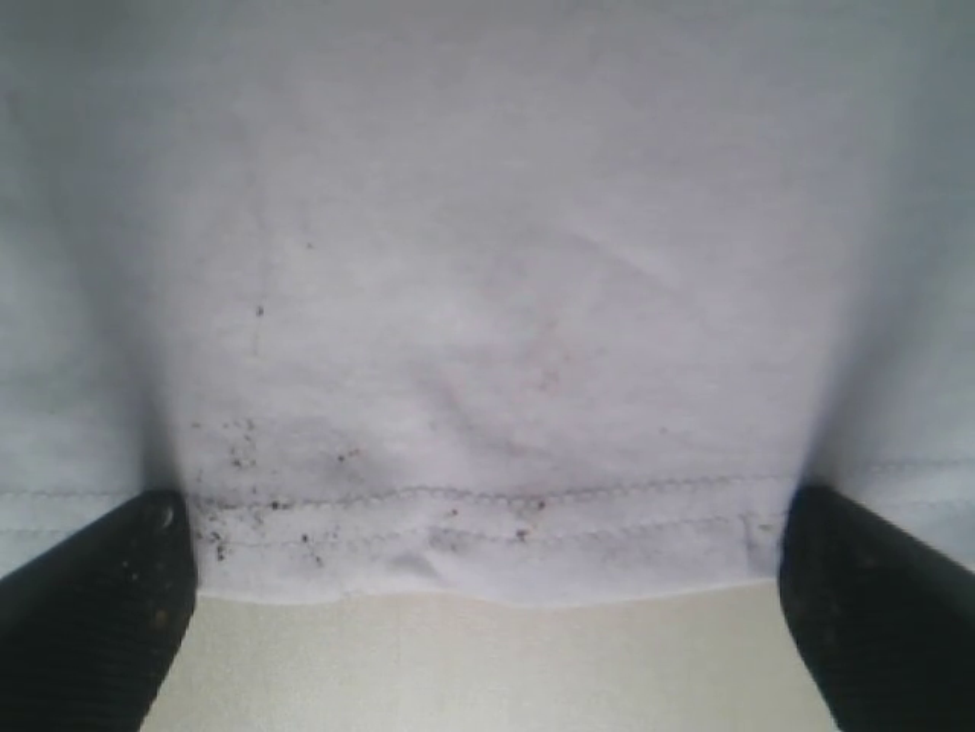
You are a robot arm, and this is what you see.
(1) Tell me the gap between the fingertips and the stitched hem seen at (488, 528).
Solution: 0.4 cm
